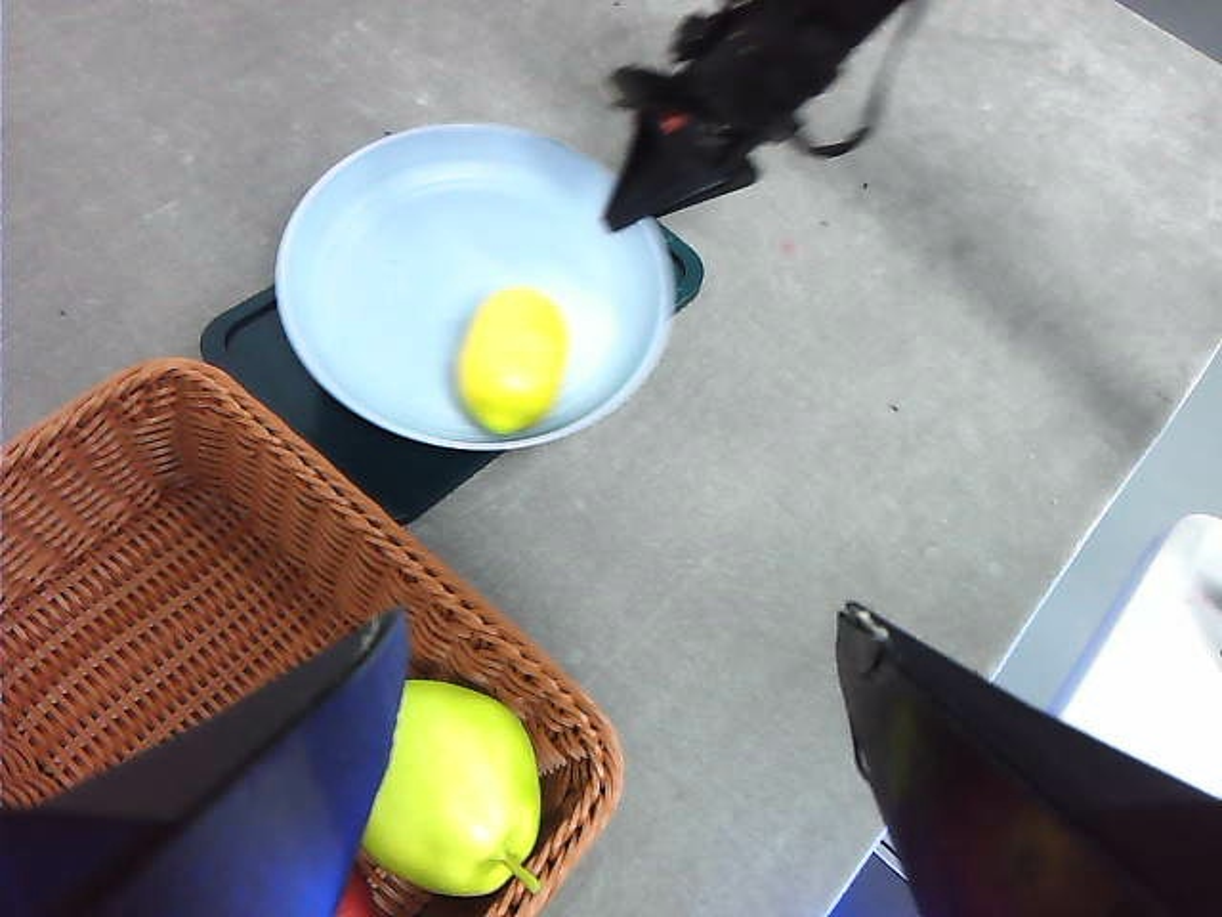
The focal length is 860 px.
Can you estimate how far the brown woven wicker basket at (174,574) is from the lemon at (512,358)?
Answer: 189 mm
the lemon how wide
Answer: 57 mm
